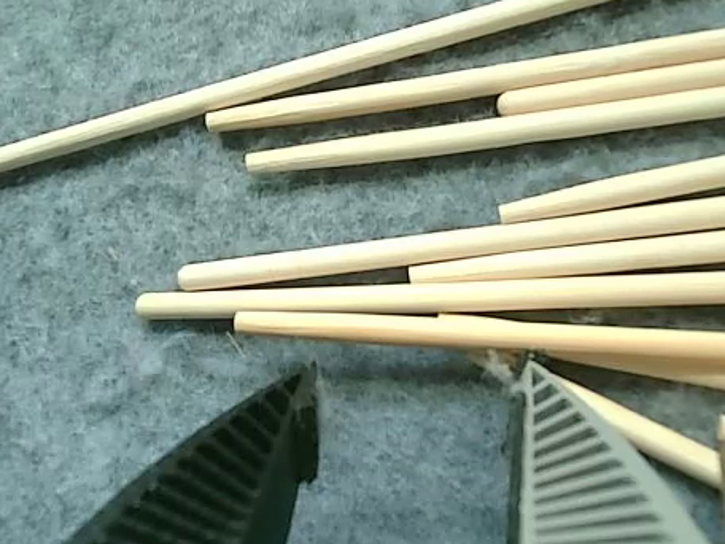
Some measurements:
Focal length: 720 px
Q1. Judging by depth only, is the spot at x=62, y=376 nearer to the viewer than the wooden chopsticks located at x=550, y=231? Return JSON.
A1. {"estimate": false}

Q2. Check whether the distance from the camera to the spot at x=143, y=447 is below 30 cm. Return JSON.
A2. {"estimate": true}

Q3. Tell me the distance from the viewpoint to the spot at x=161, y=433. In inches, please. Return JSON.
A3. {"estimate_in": 5.9}

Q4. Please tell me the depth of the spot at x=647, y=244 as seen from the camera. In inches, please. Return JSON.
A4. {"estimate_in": 5.2}

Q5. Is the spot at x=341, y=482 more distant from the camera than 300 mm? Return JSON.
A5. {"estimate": false}

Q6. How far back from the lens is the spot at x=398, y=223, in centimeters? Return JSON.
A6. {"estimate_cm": 14.5}

